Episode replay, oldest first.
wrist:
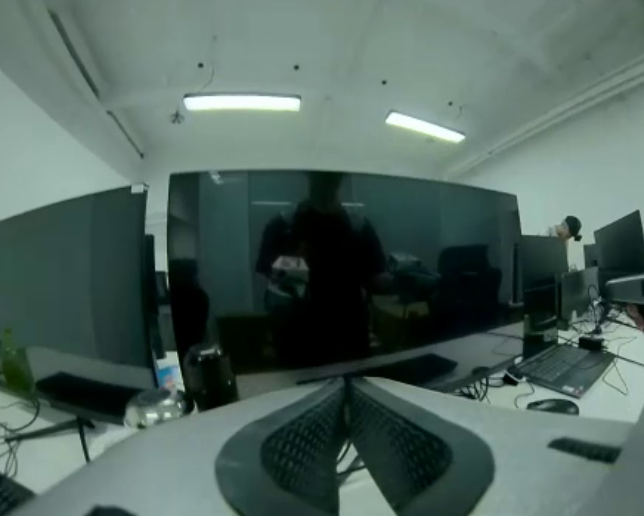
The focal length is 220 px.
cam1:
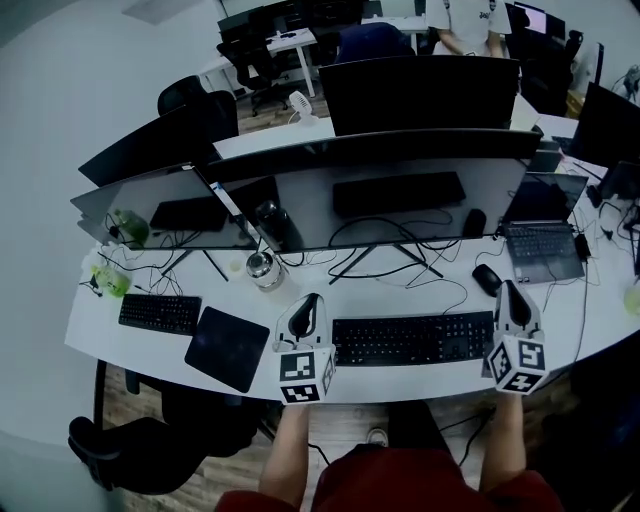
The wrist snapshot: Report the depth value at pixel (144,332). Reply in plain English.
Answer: It's about 25 cm away.
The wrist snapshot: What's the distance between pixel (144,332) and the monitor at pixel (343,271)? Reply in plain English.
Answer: About 28 cm.
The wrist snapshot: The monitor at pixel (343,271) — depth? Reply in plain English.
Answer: 30 cm.
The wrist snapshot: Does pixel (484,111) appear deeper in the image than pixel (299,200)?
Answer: yes
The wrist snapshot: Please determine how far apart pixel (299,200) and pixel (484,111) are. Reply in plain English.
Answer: Estimated: 403 cm.
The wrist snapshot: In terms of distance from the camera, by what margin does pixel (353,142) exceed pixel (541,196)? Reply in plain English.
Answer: It's 126 cm deeper.
